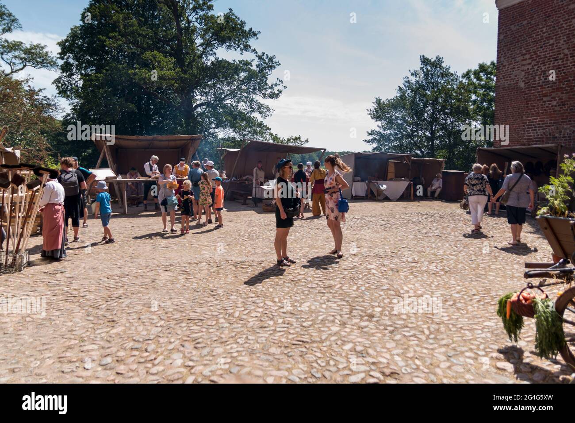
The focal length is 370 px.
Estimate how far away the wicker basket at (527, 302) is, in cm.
304.9
